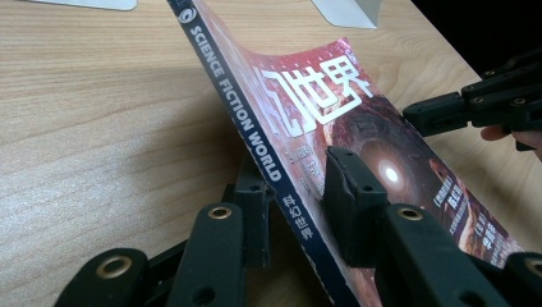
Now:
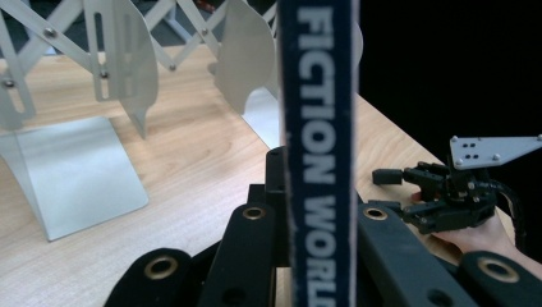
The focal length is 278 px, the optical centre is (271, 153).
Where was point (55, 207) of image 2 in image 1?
out of view
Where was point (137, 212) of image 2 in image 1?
[113, 14]
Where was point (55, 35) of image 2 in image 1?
out of view
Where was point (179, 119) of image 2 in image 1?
out of view
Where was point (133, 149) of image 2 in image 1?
out of view
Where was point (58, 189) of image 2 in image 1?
out of view
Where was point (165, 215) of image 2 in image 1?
[165, 37]
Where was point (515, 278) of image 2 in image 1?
on the gripper
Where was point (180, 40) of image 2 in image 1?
out of view
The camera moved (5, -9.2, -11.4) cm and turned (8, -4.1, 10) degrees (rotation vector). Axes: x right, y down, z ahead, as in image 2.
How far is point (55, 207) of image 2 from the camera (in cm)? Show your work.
Same point in image 1: out of view, so can't triangulate
Estimated depth ≈ 24.3 cm
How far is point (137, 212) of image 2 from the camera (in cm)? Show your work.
Same point in image 1: (113, 14)
Lens distortion: small
With the camera's turn undone = (113, 14) rotated by (-8, 4.1, -10) degrees = (129, 88)
Disparity in y = 88 - 212 = -124 px
Pixels from centre = 88 - 153 = -65 px
Depth = (focal length · move down - pixels from centre · move ahead) / disparity = (278 · (-9.2) - (-65) · (-11.4)) / (-124) = (-2557.6 - 741) / (-124) = -3298.6 / (-124) = 26.6 cm
